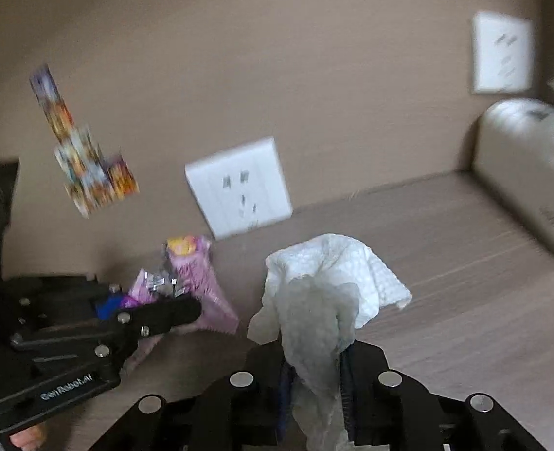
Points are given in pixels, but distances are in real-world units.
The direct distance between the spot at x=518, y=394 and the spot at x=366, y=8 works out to 31.8 cm.
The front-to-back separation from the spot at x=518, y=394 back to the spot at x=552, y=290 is 4.0 cm.
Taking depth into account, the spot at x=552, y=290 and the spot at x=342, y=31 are 28.0 cm apart.
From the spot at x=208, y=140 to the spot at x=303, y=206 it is 12.1 cm.
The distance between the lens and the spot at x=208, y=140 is 26.9 cm.
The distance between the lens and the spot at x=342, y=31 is 21.7 cm.
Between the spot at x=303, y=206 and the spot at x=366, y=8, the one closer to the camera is the spot at x=366, y=8.
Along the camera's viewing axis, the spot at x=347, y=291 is 9.6 cm out.
